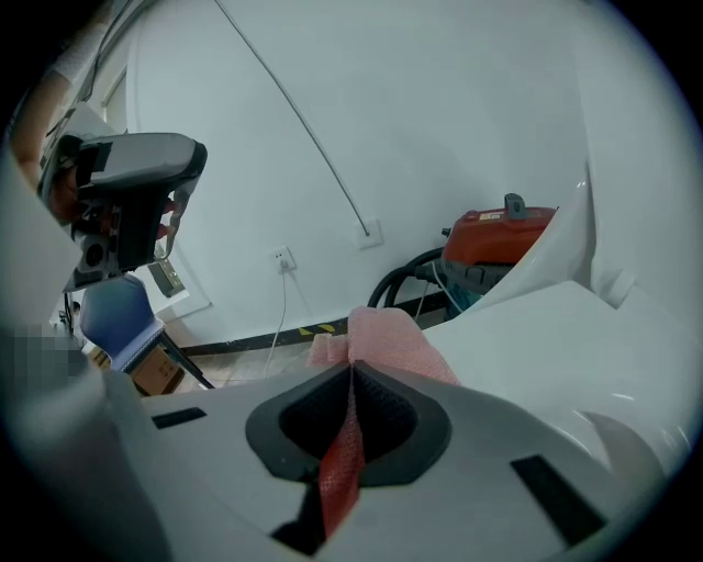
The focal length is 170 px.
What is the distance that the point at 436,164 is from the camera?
469mm

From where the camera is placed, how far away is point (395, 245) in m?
0.59

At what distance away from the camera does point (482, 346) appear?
89 millimetres

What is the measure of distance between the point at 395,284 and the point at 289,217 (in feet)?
1.52

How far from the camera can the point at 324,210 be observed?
1.798 ft

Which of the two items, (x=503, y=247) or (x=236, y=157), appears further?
(x=236, y=157)

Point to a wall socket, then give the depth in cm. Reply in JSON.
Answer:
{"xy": [285, 260], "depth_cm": 62.6}

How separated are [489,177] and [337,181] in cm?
58.1

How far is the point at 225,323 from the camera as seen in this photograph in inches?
30.60

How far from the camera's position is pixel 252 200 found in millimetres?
533

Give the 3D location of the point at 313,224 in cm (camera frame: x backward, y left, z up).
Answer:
(-56.9, 13.6, 20.1)

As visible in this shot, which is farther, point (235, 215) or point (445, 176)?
point (235, 215)

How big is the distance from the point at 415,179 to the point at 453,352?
58.3cm

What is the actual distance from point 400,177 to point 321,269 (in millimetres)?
440

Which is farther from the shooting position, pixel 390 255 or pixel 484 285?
pixel 390 255

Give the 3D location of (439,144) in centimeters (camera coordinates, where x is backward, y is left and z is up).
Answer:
(-43.9, -30.5, 47.2)

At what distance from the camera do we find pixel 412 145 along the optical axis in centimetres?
44.8

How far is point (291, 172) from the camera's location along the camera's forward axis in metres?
0.49
